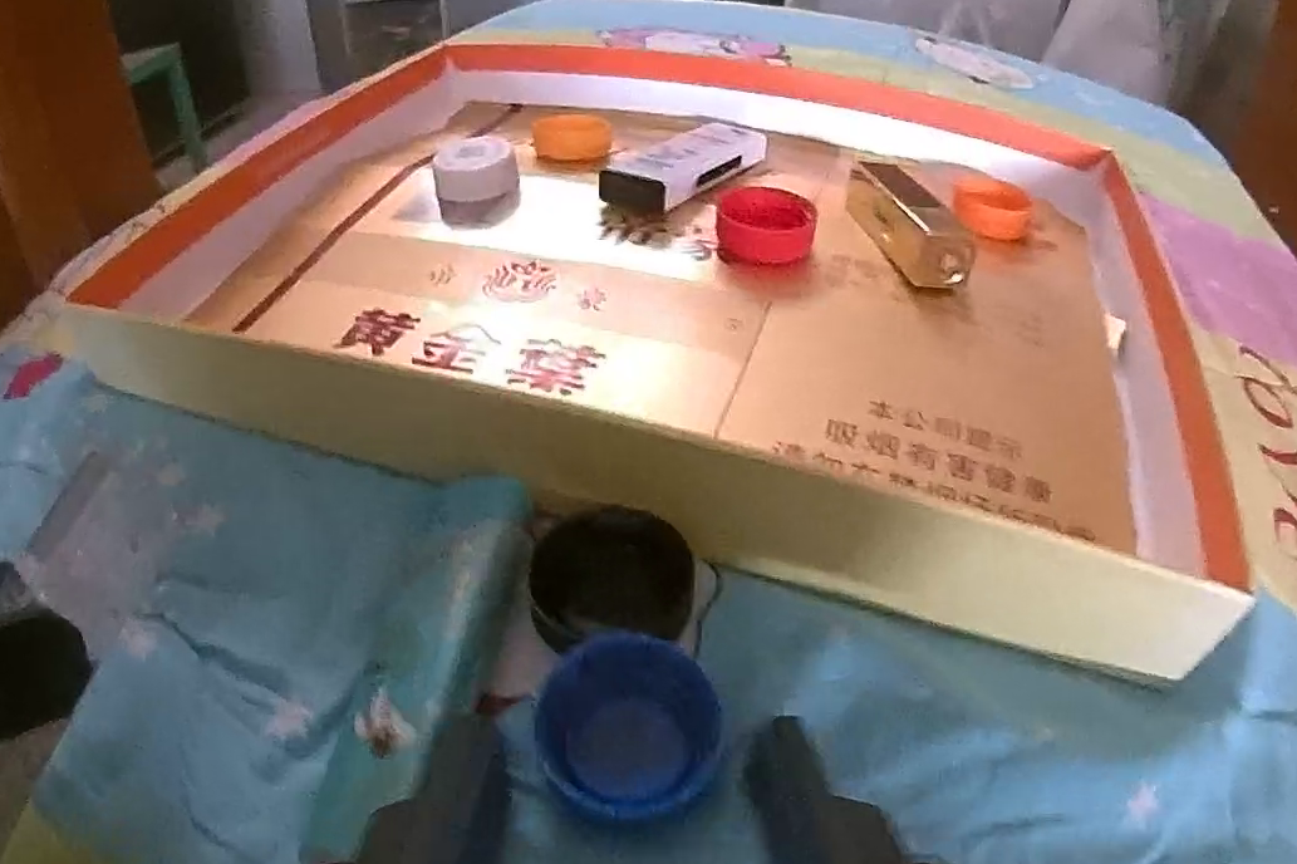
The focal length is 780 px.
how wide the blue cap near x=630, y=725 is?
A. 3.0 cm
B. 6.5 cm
A.
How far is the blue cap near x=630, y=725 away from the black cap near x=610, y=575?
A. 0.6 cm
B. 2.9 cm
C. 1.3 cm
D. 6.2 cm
B.
